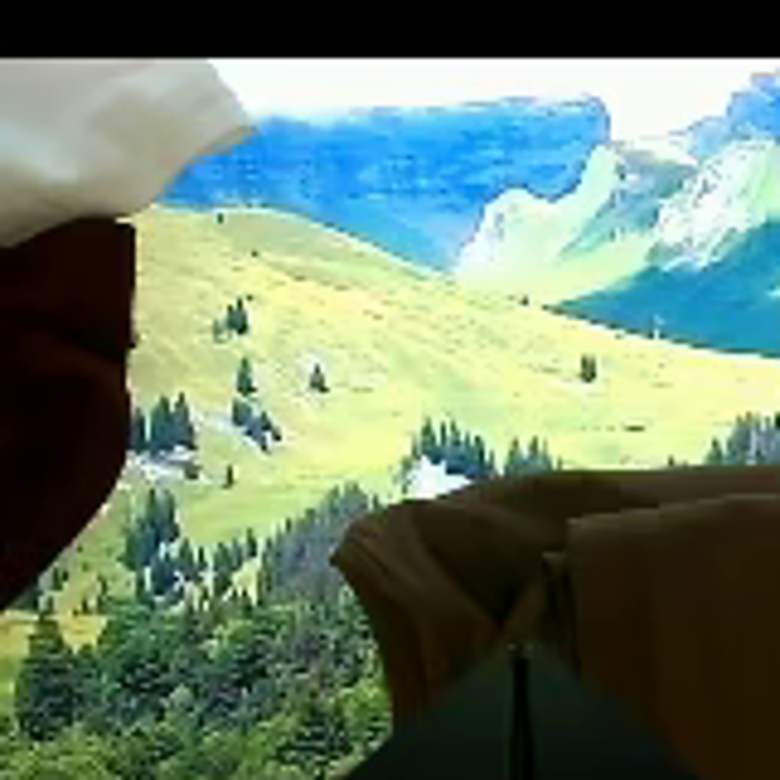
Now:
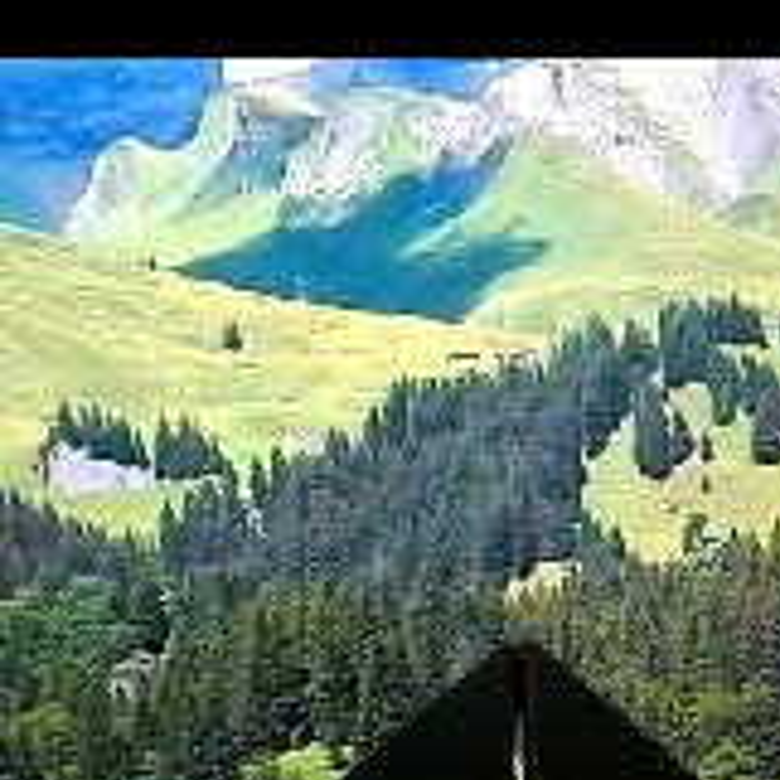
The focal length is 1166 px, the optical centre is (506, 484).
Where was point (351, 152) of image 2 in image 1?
[721, 201]
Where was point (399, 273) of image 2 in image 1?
[761, 317]
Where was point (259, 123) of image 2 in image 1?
[636, 174]
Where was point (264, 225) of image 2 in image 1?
[632, 268]
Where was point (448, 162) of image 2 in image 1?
out of view
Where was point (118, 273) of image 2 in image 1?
[492, 307]
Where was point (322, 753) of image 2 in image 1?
out of view
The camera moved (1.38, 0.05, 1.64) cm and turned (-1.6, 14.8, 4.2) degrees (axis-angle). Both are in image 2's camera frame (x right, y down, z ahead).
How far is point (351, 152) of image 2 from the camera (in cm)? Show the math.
Same point in image 1: (721, 201)
Lens distortion: small
Without the rotation = (721, 201) rotated by (1.6, -14.8, -4.2) degrees = (396, 166)
Shift in x = 396 - 351 = 45 px
Pixels from centre = 396 - 506 = -110 px
Depth = (focal length * move right - pixels from centre * move ahead) / shift = (1166 * 1.38 - (-110) * 1.64) / 45 = (1609.08 - (-180.4)) / 45 = 1789.48 / 45 = 39.8 cm
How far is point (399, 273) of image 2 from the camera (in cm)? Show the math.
Same point in image 1: (761, 317)
Lens distortion: small
Without the rotation = (761, 317) rotated by (1.6, -14.8, -4.2) degrees = (443, 280)
Shift in x = 443 - 399 = 44 px
Pixels from centre = 443 - 506 = -63 px
Depth = (focal length * move right - pixels from centre * move ahead) / shift = (1166 * 1.38 - (-63) * 1.64) / 44 = (1609.08 - (-103.32)) / 44 = 1712.4 / 44 = 38.9 cm
